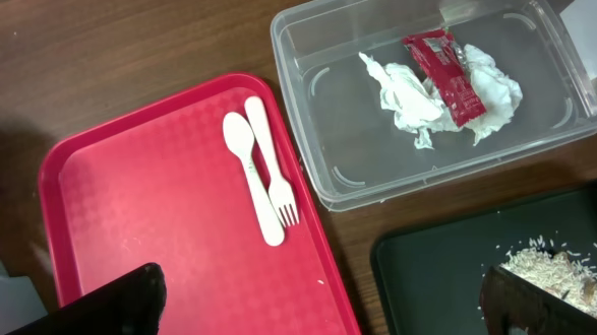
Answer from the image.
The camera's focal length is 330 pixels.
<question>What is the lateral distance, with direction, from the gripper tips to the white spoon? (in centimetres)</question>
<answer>8.3 to the left</answer>
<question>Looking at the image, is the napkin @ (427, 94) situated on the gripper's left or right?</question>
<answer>right</answer>
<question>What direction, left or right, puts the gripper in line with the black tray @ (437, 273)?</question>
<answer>right</answer>
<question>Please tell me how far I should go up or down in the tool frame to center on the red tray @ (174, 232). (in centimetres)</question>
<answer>16.2 down</answer>
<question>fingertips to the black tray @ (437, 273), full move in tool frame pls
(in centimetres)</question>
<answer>11.8 to the right, 17.9 down, 19.0 forward</answer>
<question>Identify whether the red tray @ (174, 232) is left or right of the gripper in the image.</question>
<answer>left</answer>
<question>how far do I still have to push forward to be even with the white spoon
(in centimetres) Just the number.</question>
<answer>25.7</answer>
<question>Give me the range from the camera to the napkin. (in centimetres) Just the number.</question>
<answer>34.5</answer>
